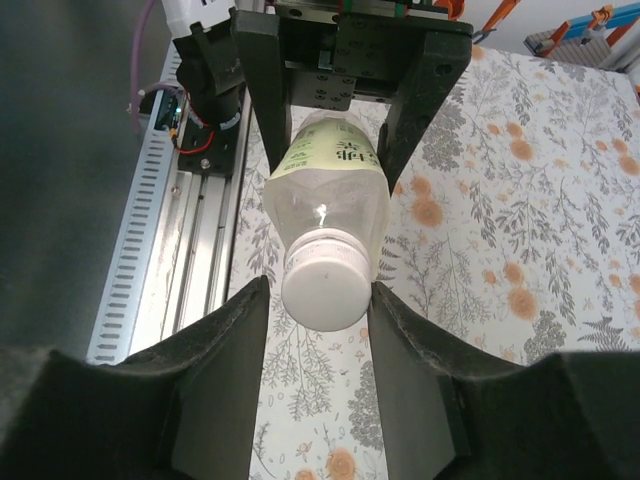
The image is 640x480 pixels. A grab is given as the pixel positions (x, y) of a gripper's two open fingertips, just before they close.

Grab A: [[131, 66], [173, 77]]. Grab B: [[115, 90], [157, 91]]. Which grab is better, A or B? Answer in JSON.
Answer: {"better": "B", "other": "misses"}

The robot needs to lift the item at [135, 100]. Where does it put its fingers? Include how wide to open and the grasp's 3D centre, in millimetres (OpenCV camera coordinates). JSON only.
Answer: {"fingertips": [[122, 88], [151, 94]], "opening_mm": 36, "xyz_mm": [-241, -191, 507]}

